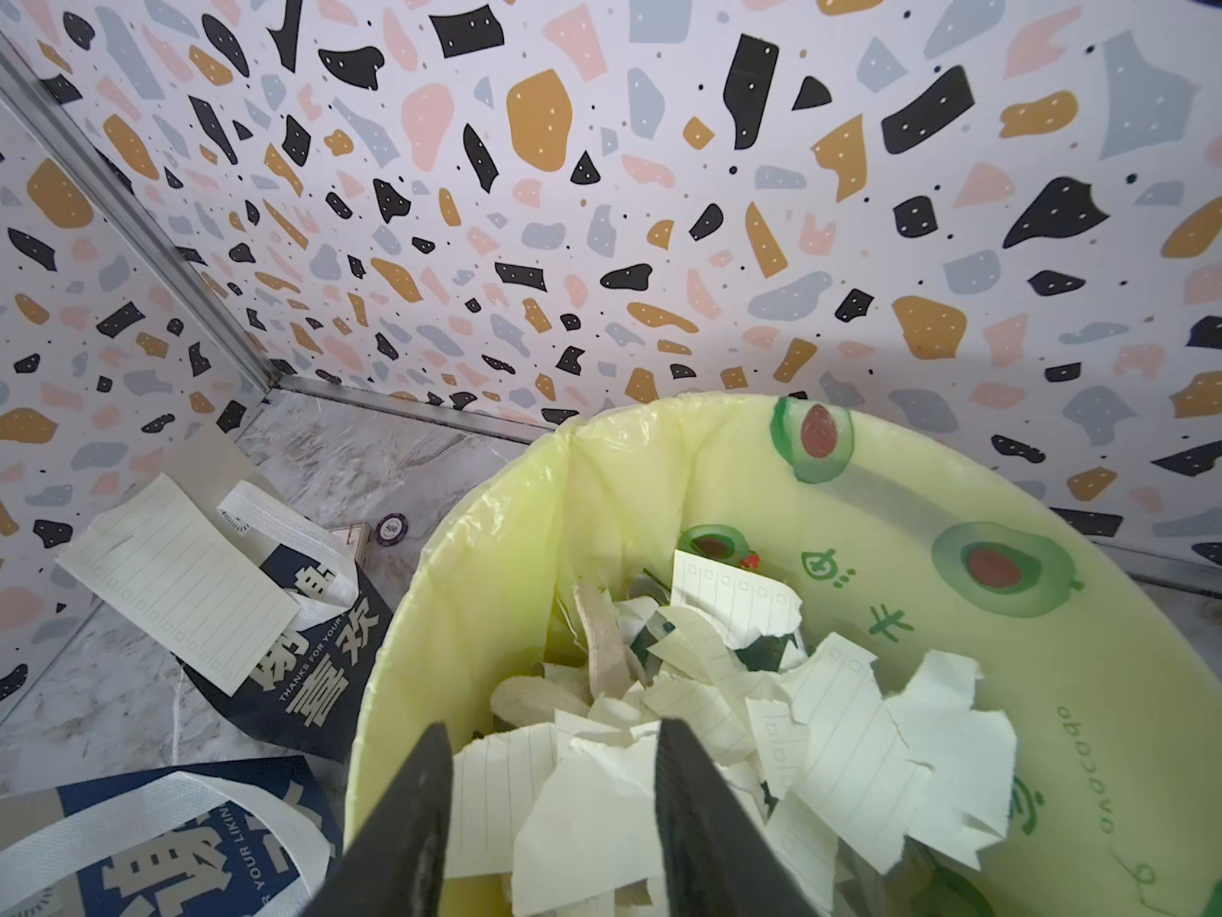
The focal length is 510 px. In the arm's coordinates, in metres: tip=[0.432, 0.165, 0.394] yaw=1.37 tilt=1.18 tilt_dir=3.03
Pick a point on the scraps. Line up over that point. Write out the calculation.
Scraps: pixel (857, 716)
Going straight down, the gripper lands at: (628, 841)
Error right in the image ≈ 0.102 m
Error up in the image ≈ 0.044 m
Image right, in the arm's axes = (cos(yaw), sin(yaw)) = (cos(1.37), sin(1.37)) = (0.199, 0.980)
Image up, in the arm's axes = (-sin(yaw), cos(yaw)) = (-0.980, 0.199)
Move = error right * image right + error up * image up = 0.102 * (0.199, 0.980) + 0.044 * (-0.980, 0.199) = (-0.023, 0.109) m
New position = tip + move = (0.432, 0.165) + (-0.023, 0.109) = (0.409, 0.274) m
Distance to move = sqrt((-0.023)^2 + 0.109^2) = 0.111 m
Already lined up (within 0.02 m)? 0.111 >= 0.02, so no
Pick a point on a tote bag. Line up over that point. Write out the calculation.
Tote bag: pixel (311, 682)
Going straight down, the gripper lands at: (628, 841)
Error right in the image ≈ -0.257 m
Error up in the image ≈ 0.112 m
Image right, in the arm's axes = (cos(yaw), sin(yaw)) = (cos(1.37), sin(1.37)) = (0.199, 0.980)
Image up, in the arm's axes = (-sin(yaw), cos(yaw)) = (-0.980, 0.199)
Move = error right * image right + error up * image up = -0.257 * (0.199, 0.980) + 0.112 * (-0.980, 0.199) = (-0.161, -0.230) m
New position = tip + move = (0.432, 0.165) + (-0.161, -0.230) = (0.271, -0.065) m
Distance to move = sqrt((-0.161)^2 + (-0.230)^2) = 0.281 m
Already lined up (within 0.02 m)? 0.281 >= 0.02, so no
